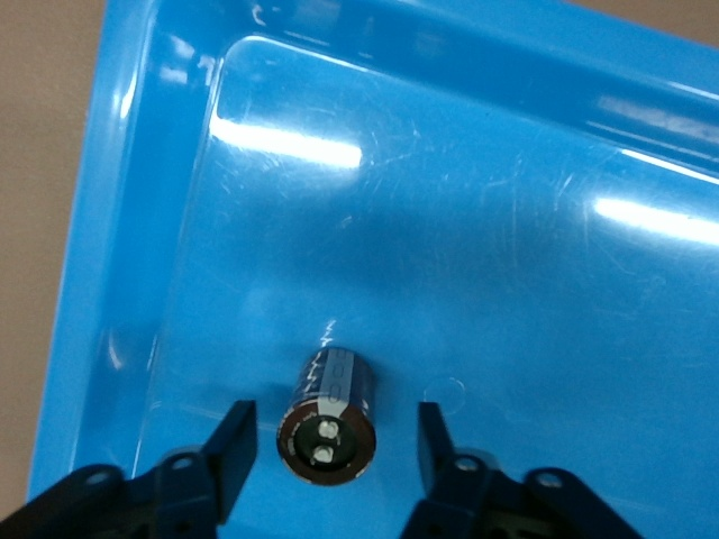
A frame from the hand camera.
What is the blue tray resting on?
The tray is resting on a plain brown surface.
Range to the blue tray at pixel 451,226?
16.0 cm or so.
Distance from camera to the capacitor at pixel 327,412: does it exceed 22 cm? Answer yes or no.
no
Depth estimate for pixel 289,227, please.
Its depth is about 16.0 cm.
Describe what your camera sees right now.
A shiny blue plastic tray with light scratches and bright light reflections fills most of the view, resting on a brown surface. A dark cylindrical capacitor with a pale stripe and two metal terminals lies in it. Two black gripper fingers reach in from the bottom edge, one on each side of the capacitor.
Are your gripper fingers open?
Yes, the fingers are apart with a wide gap between them.
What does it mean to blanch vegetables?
Boil briefly, then chill in ice water
